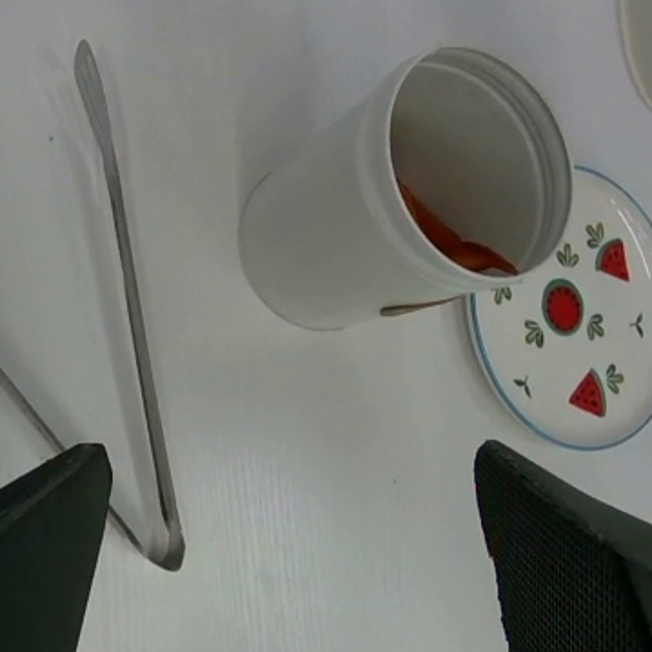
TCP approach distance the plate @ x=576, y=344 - 0.266 m
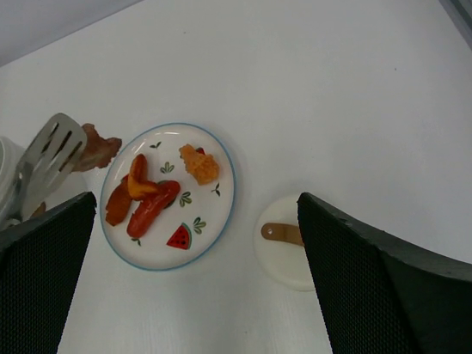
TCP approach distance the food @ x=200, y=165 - 0.184 m
